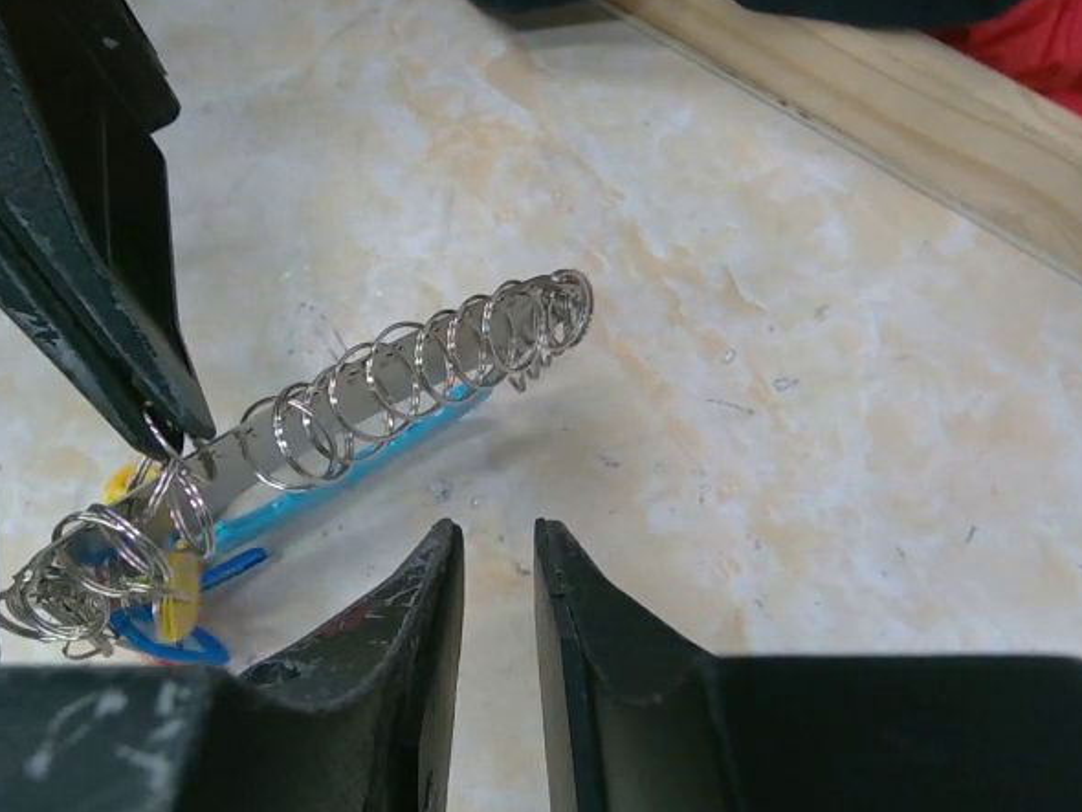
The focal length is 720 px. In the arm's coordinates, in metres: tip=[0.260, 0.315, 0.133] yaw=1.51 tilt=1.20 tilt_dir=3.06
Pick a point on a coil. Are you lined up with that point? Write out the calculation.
Coil: at (103, 559)
Spot straight below the gripper: (487, 598)
Error right in the image ≈ -0.092 m
Error up in the image ≈ -0.003 m
Image right, in the arm's axes = (cos(yaw), sin(yaw)) = (cos(1.51), sin(1.51)) = (0.061, 0.998)
Image up, in the arm's axes = (-sin(yaw), cos(yaw)) = (-0.998, 0.061)
Move = error right × image right + error up × image up = -0.092 × (0.061, 0.998) + (-0.003) × (-0.998, 0.061) = (-0.003, -0.092) m
New position = tip + move = (0.260, 0.315) + (-0.003, -0.092) = (0.257, 0.223) m
Length of the move = √((-0.003)² + (-0.092)²) = 0.092 m
Lined up (within 0.02 m)? 0.092 ≥ 0.02, so no
